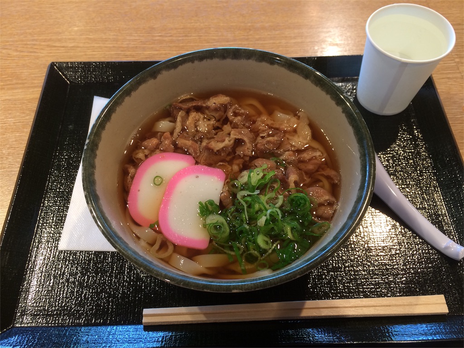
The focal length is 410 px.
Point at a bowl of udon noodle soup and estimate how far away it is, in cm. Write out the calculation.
Position in the image: (229, 171)
Opposite edges: (82, 175), (372, 163)
Size in the image = √((372 - 82)² + (175 - 163)²) = 290 px
Physical size ≈ 20.1 cm
Distance from the camera = focal length × physical size / size in the image = 410 × 20.1 / 290 = 28.4 cm
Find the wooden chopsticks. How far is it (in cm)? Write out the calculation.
Position in the image: (297, 311)
Opposite edges: (145, 315), (446, 306)
Size in the image = √((446 - 145)² + (315 - 306)²) = 301 px
Physical size ≈ 19.6 cm
Distance from the camera = focal length × physical size / size in the image = 410 × 19.6 / 301 = 26.7 cm
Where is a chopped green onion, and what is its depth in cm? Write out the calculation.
Position in the image: (263, 221)
Opposite edges: (200, 214), (328, 228)
Size in the image = √((328 - 200)² + (228 - 214)²) = 129 px
Physical size ≈ 8.5 cm
Distance from the camera = focal length × physical size / size in the image = 410 × 8.5 / 129 = 27.0 cm
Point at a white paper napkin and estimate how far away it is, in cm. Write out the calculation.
Position in the image: (80, 213)
Opposite edges: (80, 249), (94, 96)
Size in the image = √((94 - 80)² + (249 - 96)²) = 154 px
Physical size ≈ 11.1 cm
Distance from the camera = focal length × physical size / size in the image = 410 × 11.1 / 154 = 29.6 cm
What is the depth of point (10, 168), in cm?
34.7
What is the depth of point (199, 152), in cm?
30.2
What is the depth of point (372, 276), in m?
0.279
